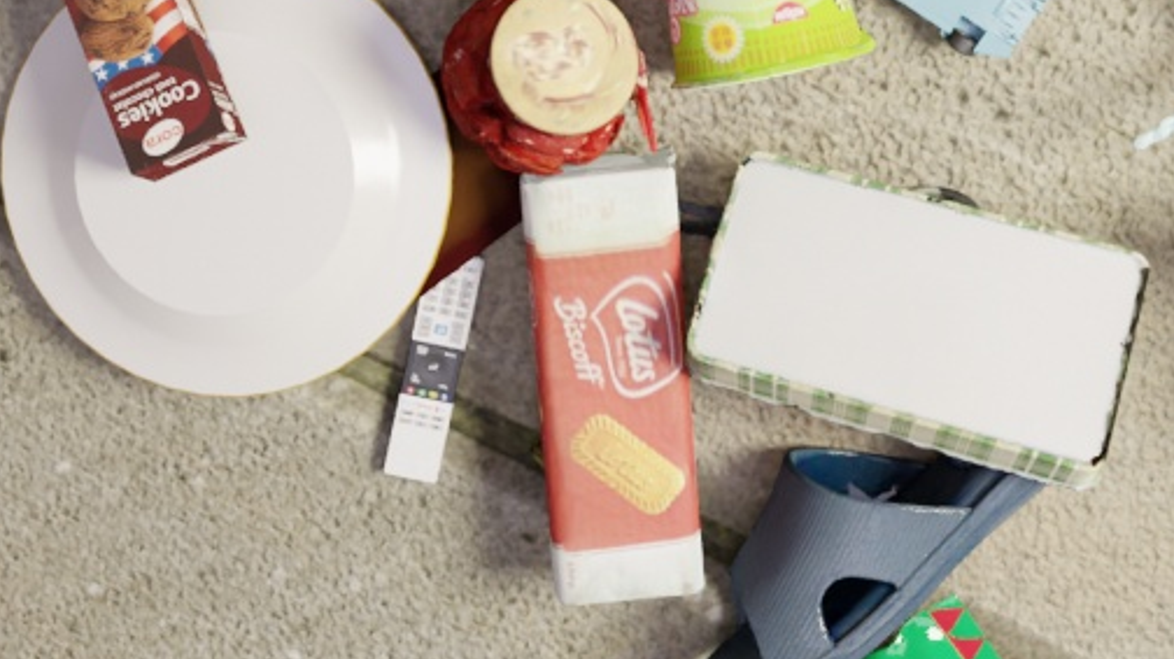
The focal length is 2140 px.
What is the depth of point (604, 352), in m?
1.042
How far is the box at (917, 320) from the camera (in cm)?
102.6
